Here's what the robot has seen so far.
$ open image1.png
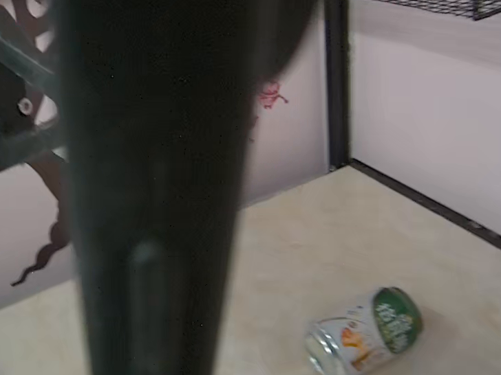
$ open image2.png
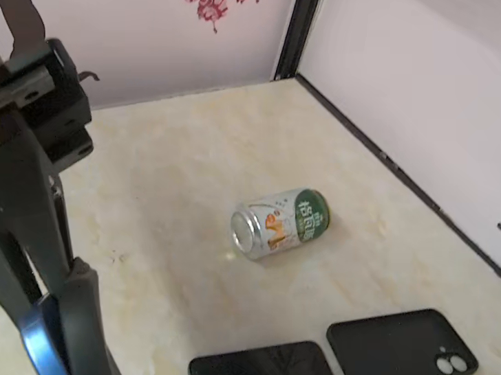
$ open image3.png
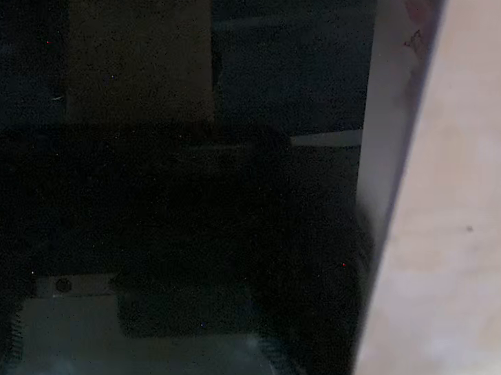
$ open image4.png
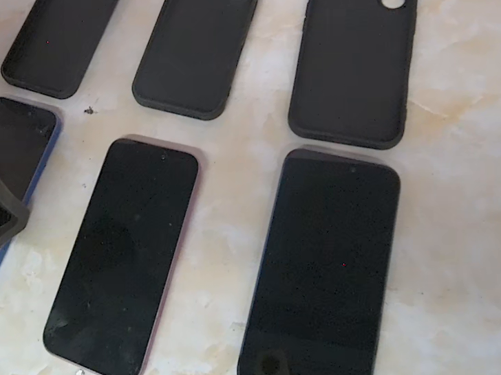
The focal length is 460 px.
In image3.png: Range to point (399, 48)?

That's 76 mm.

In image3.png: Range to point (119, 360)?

82 mm.

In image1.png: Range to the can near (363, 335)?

It's 518 mm away.

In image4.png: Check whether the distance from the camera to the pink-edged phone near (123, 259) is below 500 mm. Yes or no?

yes

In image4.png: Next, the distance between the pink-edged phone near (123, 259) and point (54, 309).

Approximately 56 mm.

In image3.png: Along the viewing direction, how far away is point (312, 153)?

Depth: 78 mm.

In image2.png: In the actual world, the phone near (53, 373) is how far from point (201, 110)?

708 mm

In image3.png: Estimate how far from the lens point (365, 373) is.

About 104 mm.

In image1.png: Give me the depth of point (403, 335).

Around 537 mm.

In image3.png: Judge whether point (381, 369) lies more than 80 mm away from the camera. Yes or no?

yes

